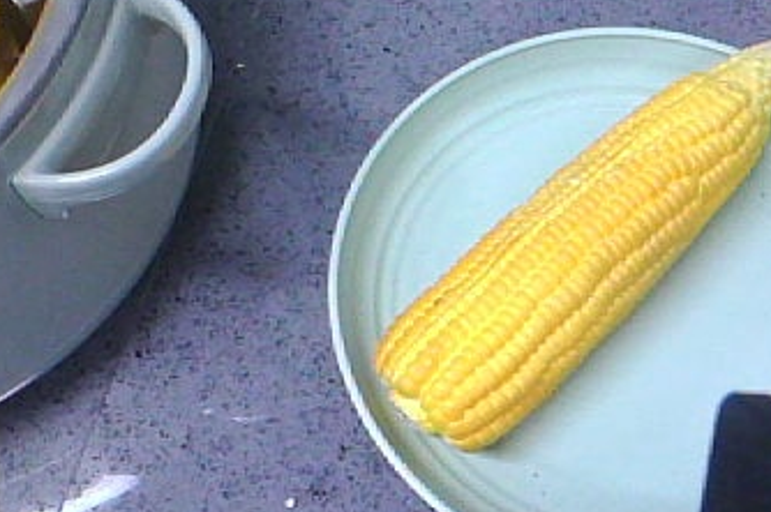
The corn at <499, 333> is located 23.6 centimetres from the end effector's fingertips.
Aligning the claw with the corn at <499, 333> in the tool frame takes 4.6 centimetres right and 9.6 centimetres down.
